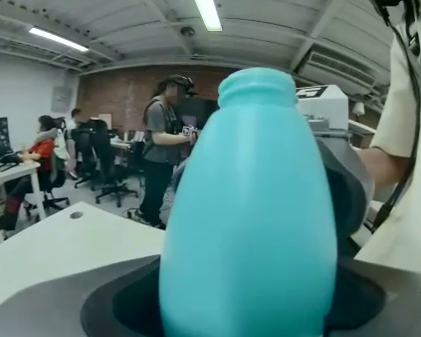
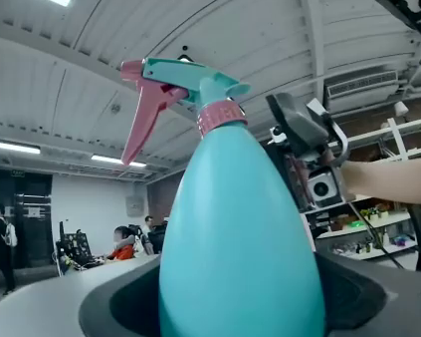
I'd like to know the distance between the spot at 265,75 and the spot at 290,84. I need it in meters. 0.48 m.
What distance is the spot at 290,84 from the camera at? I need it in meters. 2.03 m.
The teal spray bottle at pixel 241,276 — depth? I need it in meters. 0.06 m.
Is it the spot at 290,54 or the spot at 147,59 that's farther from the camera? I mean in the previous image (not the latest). The spot at 147,59.
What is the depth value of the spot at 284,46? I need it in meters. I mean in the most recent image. 1.42 m.
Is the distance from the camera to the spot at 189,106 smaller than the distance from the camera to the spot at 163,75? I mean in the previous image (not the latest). Yes.
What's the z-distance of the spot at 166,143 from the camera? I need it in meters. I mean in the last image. 3.54 m.
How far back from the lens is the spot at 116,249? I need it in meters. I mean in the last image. 1.77 m.
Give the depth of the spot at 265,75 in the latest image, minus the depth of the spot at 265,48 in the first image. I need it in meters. -0.41 m.
